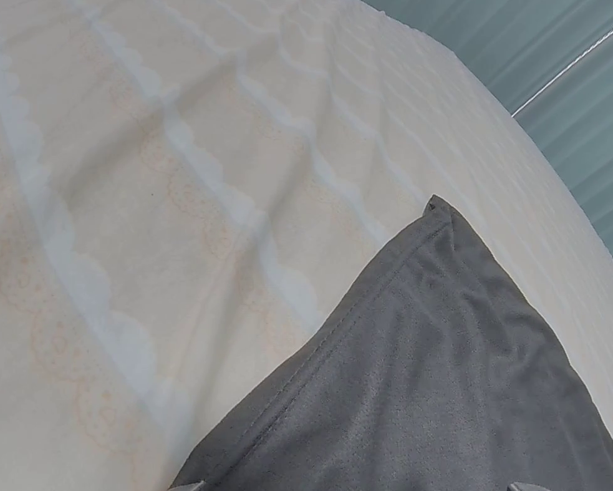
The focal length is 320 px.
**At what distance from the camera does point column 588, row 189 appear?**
112.5 cm.

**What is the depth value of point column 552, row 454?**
Close to 14.4 cm.

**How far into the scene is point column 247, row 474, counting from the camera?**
8.7 cm.

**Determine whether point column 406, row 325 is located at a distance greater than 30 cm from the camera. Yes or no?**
no

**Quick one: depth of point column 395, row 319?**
Approximately 15.2 cm.

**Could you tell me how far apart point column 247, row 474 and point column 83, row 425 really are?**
Best guess: 5.5 cm.

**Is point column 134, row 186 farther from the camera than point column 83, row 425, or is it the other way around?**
Looks like point column 134, row 186.

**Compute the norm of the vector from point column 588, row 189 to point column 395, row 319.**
About 155.1 cm, straight-line.

